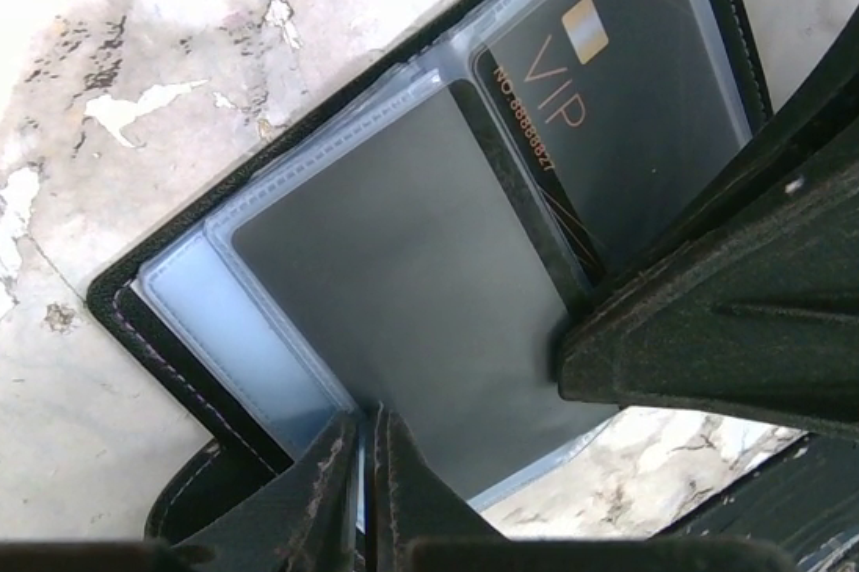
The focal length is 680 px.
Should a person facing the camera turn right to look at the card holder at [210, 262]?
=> yes
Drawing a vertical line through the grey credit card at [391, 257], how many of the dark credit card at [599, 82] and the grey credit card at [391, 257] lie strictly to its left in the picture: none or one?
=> none
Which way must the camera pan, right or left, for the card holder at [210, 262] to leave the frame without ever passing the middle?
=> right
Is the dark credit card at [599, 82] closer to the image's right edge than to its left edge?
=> yes
